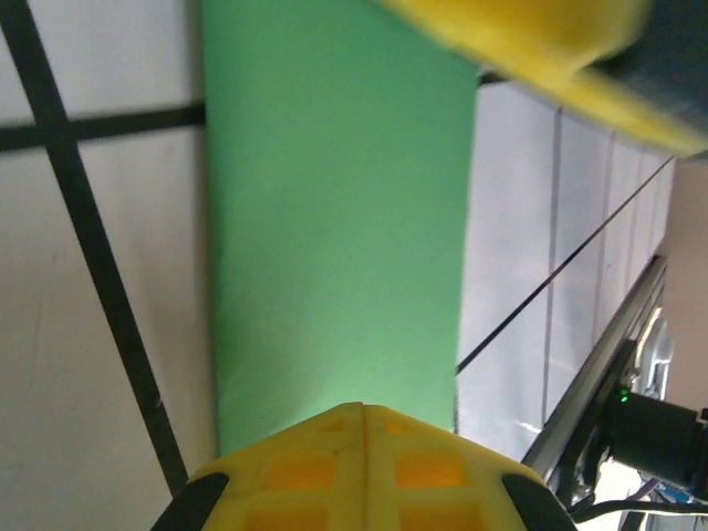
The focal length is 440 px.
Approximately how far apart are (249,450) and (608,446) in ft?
1.250

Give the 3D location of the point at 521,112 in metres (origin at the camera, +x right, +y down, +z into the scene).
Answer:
(0.066, -0.061, 0.170)

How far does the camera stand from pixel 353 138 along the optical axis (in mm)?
103

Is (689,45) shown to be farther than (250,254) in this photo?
No

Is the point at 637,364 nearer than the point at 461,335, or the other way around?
the point at 461,335

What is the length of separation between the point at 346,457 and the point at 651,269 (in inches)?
22.91

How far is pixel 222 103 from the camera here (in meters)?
0.077

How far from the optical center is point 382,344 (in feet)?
0.415

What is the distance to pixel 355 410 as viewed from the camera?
0.281ft

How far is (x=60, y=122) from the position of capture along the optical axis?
0.199ft

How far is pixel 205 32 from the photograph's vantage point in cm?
7.3

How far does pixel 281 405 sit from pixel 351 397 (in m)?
0.025

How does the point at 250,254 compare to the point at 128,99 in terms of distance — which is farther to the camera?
the point at 250,254

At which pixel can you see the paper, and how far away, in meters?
(332, 221), 0.103 meters

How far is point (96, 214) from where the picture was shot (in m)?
0.066

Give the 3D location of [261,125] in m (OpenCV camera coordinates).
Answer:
(-0.017, -0.027, 0.084)

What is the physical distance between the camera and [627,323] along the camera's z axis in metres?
0.435

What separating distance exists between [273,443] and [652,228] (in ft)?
1.644
